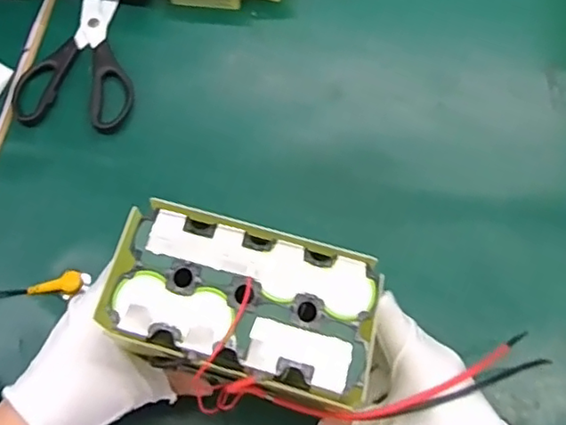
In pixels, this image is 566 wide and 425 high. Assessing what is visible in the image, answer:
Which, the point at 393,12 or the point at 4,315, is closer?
the point at 4,315

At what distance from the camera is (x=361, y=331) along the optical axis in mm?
316

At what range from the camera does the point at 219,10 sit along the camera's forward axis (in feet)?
1.849

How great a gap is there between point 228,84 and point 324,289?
26.9 cm

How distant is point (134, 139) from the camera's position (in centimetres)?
50.0

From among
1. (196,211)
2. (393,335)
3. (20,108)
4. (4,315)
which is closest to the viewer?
(196,211)

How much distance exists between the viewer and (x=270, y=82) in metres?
0.525

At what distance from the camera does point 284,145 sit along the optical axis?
1.641 feet

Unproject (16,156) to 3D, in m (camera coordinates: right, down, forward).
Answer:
(-0.238, -0.051, 0.494)

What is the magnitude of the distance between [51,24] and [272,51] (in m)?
0.224

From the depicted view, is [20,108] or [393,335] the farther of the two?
[20,108]

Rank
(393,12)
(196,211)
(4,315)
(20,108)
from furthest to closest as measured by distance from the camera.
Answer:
(393,12), (20,108), (4,315), (196,211)

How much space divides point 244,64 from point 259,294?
0.937ft

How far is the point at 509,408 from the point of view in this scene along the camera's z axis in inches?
17.42

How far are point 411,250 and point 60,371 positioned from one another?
26.8 cm

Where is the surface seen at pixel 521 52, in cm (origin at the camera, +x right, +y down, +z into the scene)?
(22.4, -15.4, 54.4)

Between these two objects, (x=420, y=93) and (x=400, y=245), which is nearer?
(x=400, y=245)

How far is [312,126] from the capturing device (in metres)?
0.507

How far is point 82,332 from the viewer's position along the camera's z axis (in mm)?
370

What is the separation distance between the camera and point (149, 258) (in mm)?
322

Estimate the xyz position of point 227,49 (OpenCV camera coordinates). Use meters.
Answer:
(-0.055, -0.160, 0.543)

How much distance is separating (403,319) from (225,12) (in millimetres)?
351

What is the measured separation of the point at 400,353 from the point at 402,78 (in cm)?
26.4
